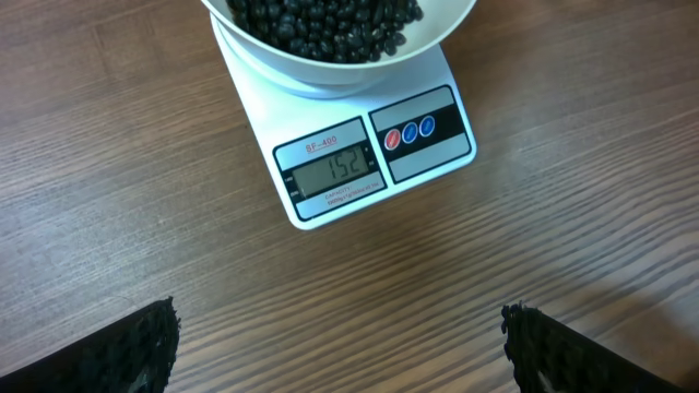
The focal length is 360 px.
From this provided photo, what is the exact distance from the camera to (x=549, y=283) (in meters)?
0.291

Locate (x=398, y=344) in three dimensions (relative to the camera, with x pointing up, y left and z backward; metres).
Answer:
(-0.112, -0.036, -0.268)

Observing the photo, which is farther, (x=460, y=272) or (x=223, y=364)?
(x=460, y=272)

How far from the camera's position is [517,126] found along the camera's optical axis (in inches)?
11.65

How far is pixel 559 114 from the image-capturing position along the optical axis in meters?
0.303

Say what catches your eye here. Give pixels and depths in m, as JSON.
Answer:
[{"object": "display", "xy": [331, 173], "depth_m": 0.250}, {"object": "scale", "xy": [262, 115], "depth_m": 0.242}]

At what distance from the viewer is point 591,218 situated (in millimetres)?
301

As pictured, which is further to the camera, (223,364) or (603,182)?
(603,182)

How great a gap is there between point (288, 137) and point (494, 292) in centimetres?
20.0

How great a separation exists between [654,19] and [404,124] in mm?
275

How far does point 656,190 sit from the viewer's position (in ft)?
1.026

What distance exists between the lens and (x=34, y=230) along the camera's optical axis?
0.236 meters

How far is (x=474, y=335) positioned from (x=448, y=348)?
24mm

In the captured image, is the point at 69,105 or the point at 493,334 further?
the point at 493,334

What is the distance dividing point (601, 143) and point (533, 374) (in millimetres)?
294

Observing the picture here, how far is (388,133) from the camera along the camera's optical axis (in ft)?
0.844

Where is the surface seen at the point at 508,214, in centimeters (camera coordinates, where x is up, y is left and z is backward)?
(-1.4, -12.9, -28.9)

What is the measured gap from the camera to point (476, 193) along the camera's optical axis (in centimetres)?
28.6
